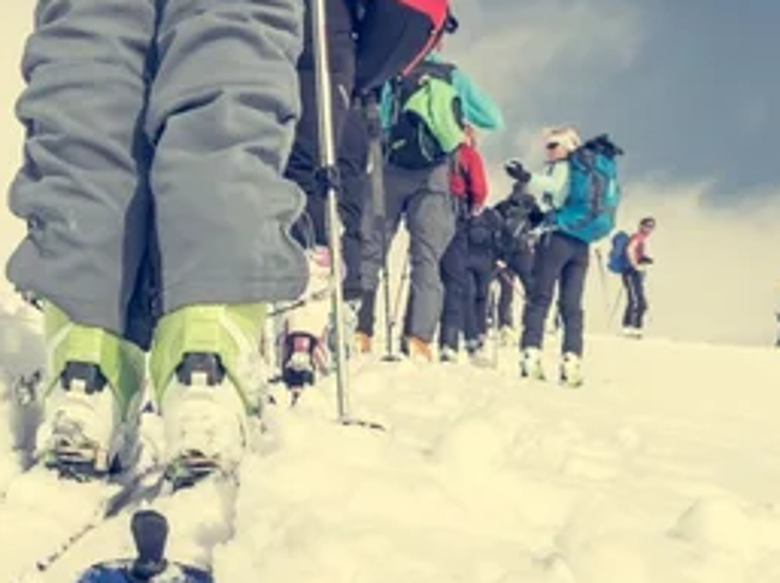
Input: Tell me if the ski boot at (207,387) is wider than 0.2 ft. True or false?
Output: true
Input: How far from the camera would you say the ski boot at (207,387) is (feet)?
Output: roughly 5.6 ft
